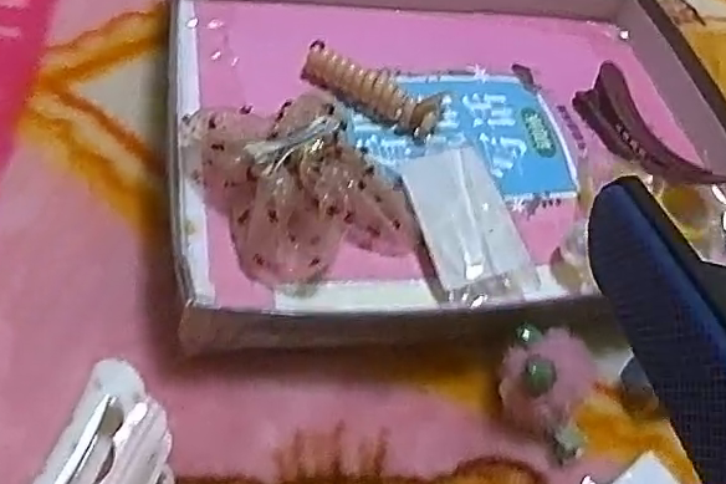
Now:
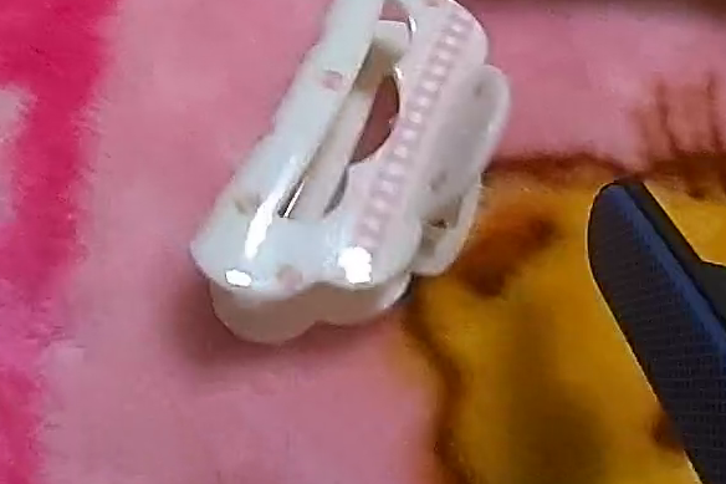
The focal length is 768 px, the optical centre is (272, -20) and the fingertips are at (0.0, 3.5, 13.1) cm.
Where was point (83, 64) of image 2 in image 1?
out of view
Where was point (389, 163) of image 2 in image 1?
out of view
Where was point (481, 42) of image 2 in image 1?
[162, 424]
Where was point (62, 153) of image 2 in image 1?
out of view
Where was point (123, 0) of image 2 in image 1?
out of view
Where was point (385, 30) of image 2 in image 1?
[110, 415]
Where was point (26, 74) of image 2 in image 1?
out of view
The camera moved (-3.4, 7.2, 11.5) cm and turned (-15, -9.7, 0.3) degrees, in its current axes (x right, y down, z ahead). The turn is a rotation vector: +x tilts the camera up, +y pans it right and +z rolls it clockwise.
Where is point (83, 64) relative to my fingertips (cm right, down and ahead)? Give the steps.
Match in image 1: out of view, so can't triangulate
Depth by eye ~ 15.9 cm
Right of the camera = (x - centre x) * depth / focal length = (83 - 272) * 15.9 / 768 = -3.9 cm
Down from the camera = (y - centre y) * depth / focal length = (64 - (-20)) * 15.9 / 768 = 1.7 cm
Offset = (right, down, depth) - fingertips = (-3.9, 1.7, 15.9) - (0.0, 3.5, 13.1) = (-3.9, -1.8, 2.8) cm
Between the fingers? no
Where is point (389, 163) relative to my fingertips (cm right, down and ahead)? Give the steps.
Match in image 1: out of view, so can't triangulate
Depth by eye ~ 11.9 cm
Right of the camera = (x - centre x) * depth / focal length = (389 - 272) * 11.9 / 768 = 1.8 cm
Down from the camera = (y - centre y) * depth / focal length = (163 - (-20)) * 11.9 / 768 = 2.8 cm
Offset = (right, down, depth) - fingertips = (1.8, 2.8, 11.9) - (0.0, 3.5, 13.1) = (1.8, -0.7, -1.2) cm
Between the fingers? yes
